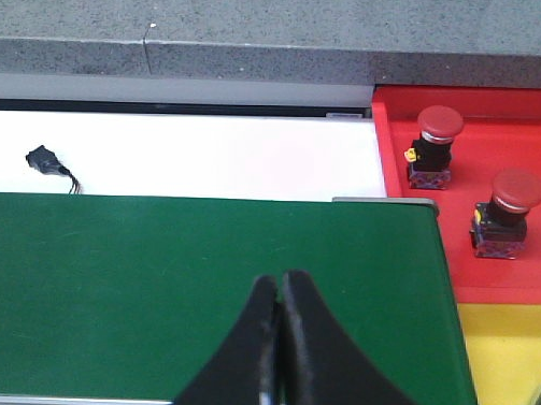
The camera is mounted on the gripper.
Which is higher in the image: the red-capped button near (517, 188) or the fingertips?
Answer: The red-capped button near (517, 188)
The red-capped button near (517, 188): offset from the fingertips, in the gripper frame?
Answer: 7.0 in right, 3.1 in down and 10.4 in forward
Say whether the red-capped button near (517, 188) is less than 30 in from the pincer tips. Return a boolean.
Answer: True
